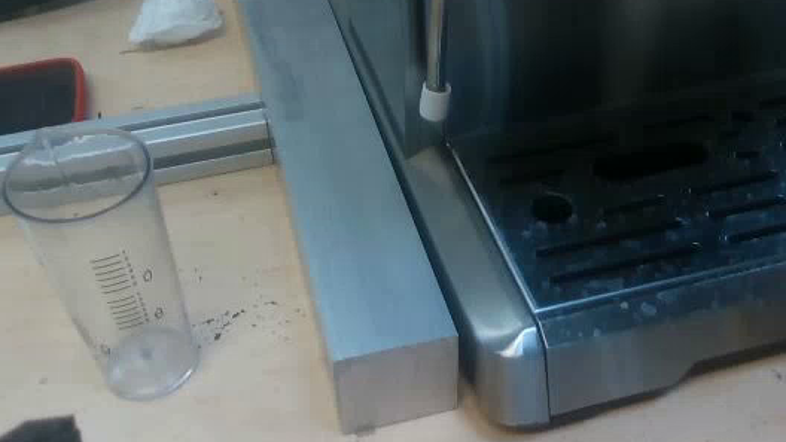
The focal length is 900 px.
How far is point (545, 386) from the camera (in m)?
0.355
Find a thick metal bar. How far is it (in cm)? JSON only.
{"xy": [331, 167], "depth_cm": 42.1}
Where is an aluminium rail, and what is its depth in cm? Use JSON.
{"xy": [212, 140], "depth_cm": 48.3}
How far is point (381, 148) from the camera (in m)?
0.429
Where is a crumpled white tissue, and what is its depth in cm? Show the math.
Location: (174, 15)
Edges: (135, 18), (219, 7)
Size in pixels = sqrt((219 - 135)^2 + (18 - 7)^2) = 85 px
Real size: about 5.3 cm
Depth = focal length * real size / size in pixels = 900 * 5.3 / 85 = 56.1 cm
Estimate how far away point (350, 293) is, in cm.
36.7
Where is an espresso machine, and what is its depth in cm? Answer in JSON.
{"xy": [643, 107], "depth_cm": 44.0}
